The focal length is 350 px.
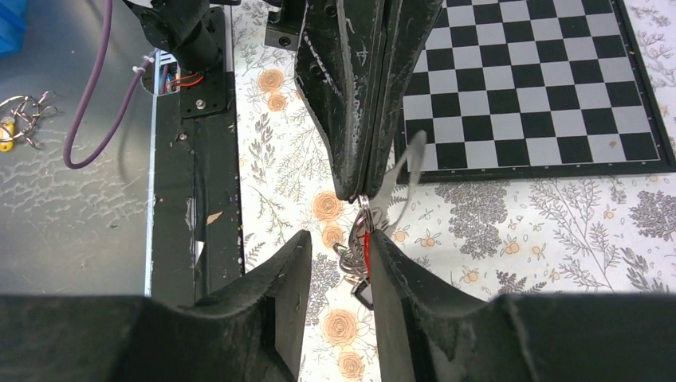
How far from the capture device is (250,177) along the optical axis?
1.535ft

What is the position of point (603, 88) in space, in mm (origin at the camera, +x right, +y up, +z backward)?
(327, 133, -426)

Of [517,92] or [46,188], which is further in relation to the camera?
[46,188]

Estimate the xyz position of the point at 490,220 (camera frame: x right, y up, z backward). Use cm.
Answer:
(18.0, -3.1, -41.3)

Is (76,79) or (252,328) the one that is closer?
(252,328)

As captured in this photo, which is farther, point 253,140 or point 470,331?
point 253,140

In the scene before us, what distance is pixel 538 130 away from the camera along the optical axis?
0.420 m

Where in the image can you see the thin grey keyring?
(402, 171)

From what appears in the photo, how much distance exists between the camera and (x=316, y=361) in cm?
38.9

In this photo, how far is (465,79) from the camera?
45.2cm

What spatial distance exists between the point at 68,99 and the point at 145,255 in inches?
12.16

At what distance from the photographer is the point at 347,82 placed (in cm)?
13.1

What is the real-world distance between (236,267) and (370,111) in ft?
1.167

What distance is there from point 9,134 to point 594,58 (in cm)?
85.4

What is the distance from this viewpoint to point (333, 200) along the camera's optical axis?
444mm

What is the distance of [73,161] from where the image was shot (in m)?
0.509

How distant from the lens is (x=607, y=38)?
44.6 cm

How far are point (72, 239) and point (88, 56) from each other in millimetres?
317
